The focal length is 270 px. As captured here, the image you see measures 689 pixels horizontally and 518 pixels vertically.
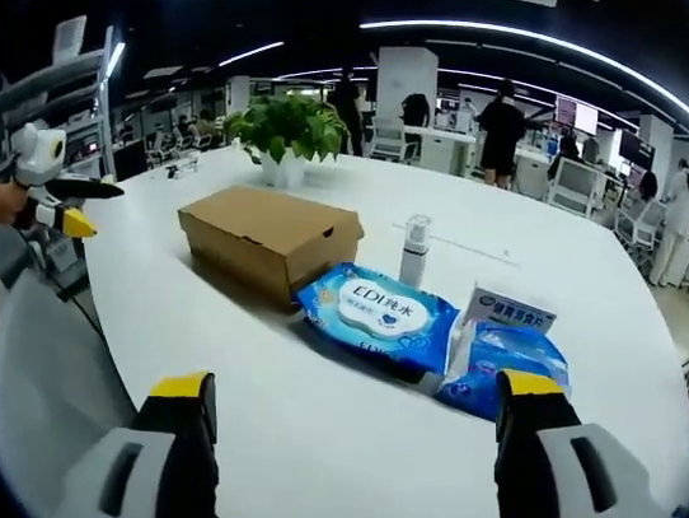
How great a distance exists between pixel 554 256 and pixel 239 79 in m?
7.280

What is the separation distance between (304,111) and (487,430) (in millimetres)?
812

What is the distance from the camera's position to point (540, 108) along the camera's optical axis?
3936mm

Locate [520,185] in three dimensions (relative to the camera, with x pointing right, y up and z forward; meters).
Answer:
(1.931, 0.818, 2.409)

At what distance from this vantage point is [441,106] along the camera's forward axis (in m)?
5.045

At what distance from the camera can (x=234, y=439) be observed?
0.194 metres

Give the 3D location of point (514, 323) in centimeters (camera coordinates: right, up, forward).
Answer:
(21.0, -8.1, 27.7)

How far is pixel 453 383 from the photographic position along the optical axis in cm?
22.3

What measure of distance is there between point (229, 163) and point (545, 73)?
6.155m

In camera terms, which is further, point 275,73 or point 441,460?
point 275,73

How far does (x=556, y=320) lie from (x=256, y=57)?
23.716ft

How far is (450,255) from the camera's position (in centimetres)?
47.5

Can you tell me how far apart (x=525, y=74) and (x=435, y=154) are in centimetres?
400.3

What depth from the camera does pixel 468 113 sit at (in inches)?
173.57

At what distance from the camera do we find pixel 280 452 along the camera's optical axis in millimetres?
188

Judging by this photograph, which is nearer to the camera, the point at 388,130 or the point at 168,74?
the point at 388,130

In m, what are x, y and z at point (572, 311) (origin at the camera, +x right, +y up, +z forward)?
(0.386, -0.089, 0.326)

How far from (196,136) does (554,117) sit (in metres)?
6.525

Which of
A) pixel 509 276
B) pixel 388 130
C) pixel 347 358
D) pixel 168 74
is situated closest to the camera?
pixel 347 358

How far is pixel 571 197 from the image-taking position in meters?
1.798

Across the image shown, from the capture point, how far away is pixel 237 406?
0.225 meters

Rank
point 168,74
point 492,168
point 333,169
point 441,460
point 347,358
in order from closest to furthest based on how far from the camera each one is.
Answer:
point 441,460
point 347,358
point 333,169
point 492,168
point 168,74
